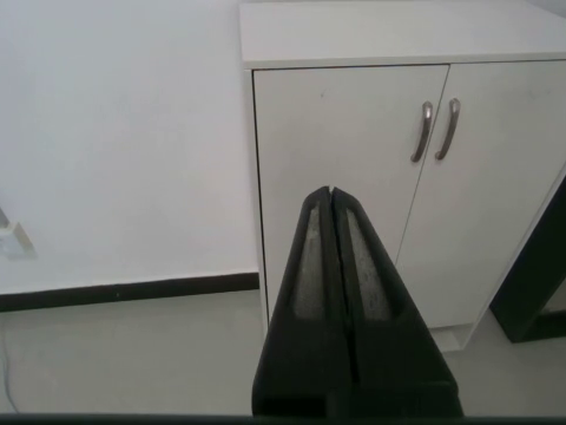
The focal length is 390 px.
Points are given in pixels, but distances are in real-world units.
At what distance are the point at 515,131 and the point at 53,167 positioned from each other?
90.0 centimetres

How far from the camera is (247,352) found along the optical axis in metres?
1.046

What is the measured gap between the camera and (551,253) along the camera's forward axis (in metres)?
0.876

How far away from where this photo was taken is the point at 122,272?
1.092 m

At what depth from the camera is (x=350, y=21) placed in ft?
1.871

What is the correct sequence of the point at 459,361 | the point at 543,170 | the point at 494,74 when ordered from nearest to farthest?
the point at 494,74, the point at 543,170, the point at 459,361

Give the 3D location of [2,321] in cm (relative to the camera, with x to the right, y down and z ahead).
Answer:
(-78.7, 30.7, 111.0)

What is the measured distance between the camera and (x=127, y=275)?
110.2 cm

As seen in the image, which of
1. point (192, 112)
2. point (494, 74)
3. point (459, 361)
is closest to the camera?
point (494, 74)

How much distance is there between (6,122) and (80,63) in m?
0.208

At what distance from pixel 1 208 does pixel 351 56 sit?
87.7 centimetres

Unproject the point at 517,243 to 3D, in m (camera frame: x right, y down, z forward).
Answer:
(0.471, 0.063, 0.756)

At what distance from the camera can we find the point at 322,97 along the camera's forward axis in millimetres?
487

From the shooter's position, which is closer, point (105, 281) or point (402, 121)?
point (402, 121)

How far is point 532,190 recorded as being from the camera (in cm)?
66.5

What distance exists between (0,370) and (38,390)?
0.127 metres

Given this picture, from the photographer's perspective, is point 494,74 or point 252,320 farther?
point 252,320

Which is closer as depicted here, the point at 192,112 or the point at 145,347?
the point at 192,112

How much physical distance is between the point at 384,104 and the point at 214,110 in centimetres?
41.1

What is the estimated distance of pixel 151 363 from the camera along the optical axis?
3.375 feet

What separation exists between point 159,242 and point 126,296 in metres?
0.236

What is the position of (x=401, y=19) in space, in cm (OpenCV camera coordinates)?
(18.0, -29.3, 58.2)

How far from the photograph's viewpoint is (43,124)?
2.606ft
